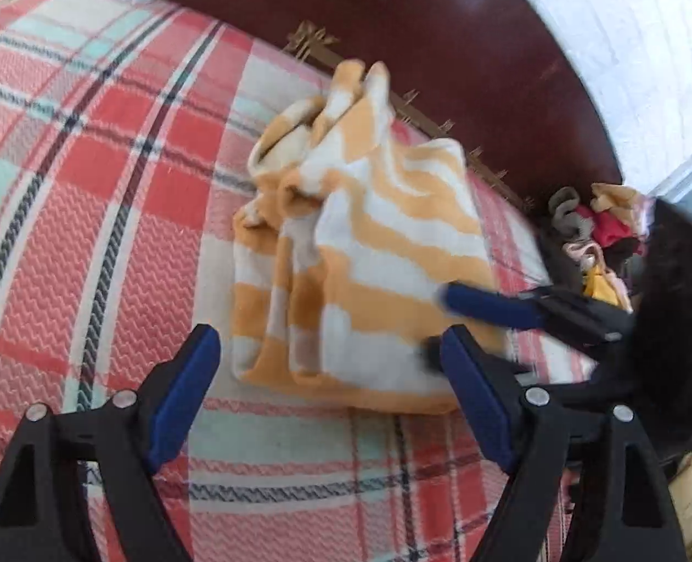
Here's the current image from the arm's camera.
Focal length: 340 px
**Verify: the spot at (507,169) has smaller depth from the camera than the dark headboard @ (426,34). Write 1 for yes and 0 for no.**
0

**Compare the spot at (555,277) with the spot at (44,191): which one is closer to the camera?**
spot at (44,191)

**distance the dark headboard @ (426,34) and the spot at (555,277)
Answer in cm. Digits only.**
42.7

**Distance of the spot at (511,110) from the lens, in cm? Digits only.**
38.9

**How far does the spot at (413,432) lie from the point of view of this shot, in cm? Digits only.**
17.1

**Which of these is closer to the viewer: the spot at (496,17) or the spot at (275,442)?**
spot at (275,442)

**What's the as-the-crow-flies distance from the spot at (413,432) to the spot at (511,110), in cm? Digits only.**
43.4

